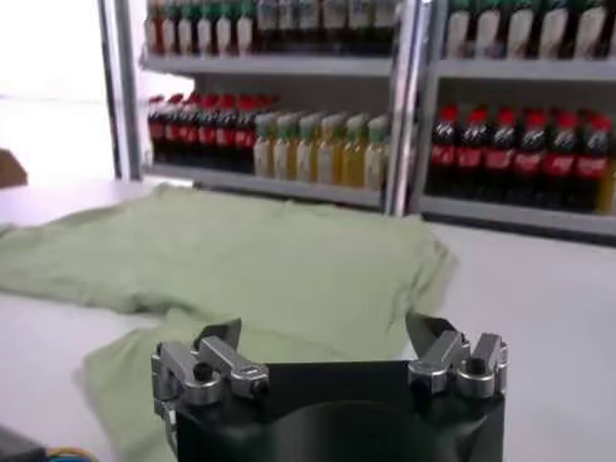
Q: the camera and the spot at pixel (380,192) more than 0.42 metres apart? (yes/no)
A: yes
